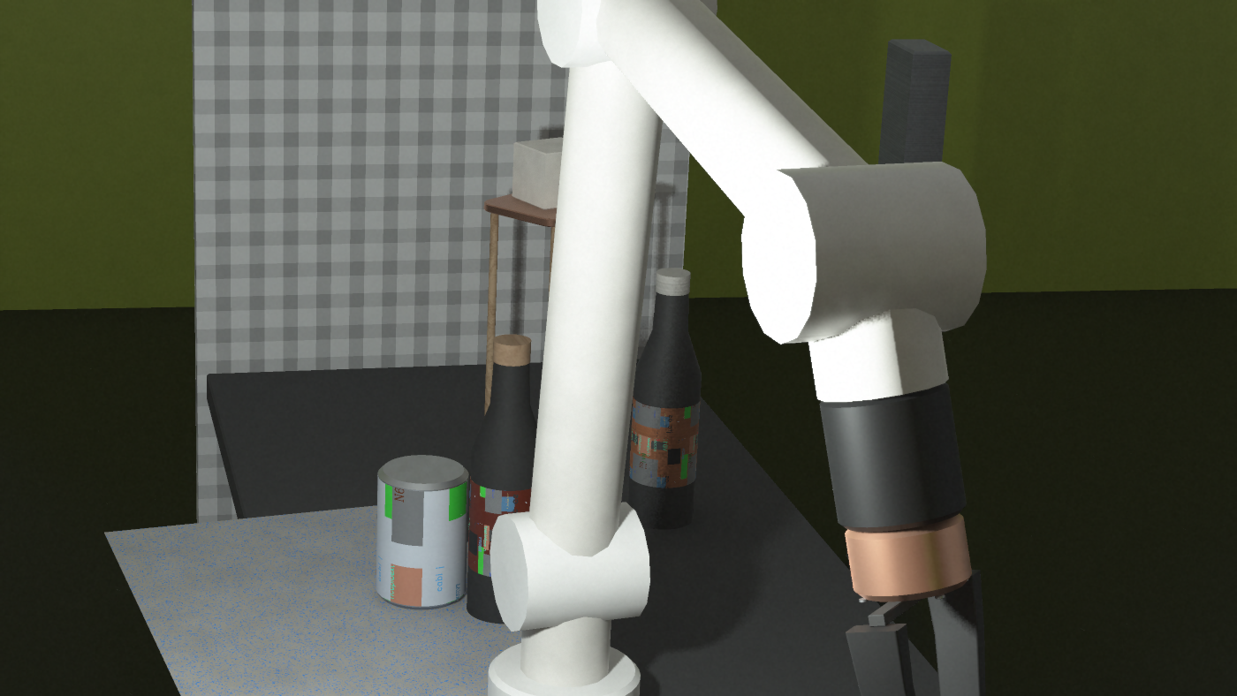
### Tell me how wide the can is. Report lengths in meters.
0.07

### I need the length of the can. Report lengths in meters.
0.13

